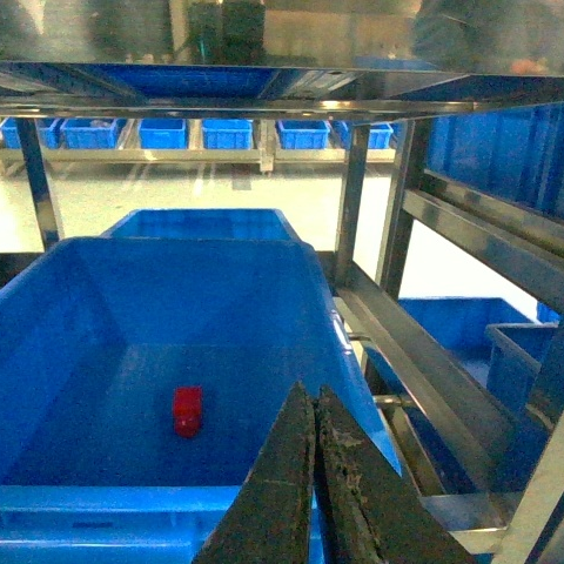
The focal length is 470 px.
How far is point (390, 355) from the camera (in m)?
0.780
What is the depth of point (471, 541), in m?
0.424
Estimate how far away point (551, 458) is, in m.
0.374
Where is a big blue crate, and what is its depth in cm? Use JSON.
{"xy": [169, 223], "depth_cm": 103.5}
